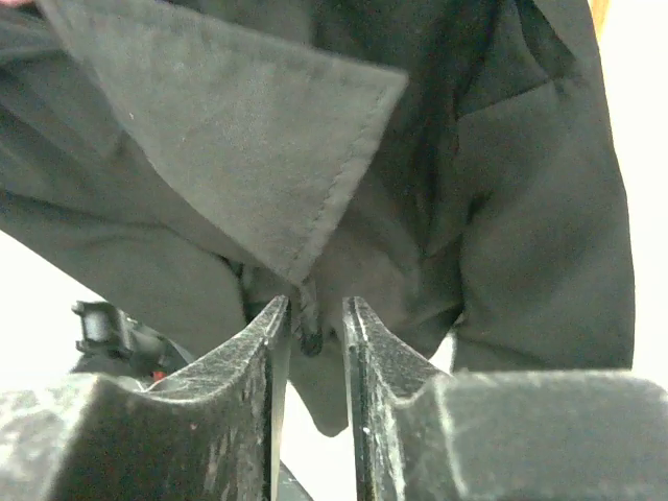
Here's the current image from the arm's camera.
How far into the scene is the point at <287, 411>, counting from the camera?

Its depth is about 0.504 m.

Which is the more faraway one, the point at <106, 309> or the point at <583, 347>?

The point at <106, 309>, it's more distant.

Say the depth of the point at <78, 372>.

The depth is 0.490 m.

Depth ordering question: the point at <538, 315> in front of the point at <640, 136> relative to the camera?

yes

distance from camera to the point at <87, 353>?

That's 0.484 m.

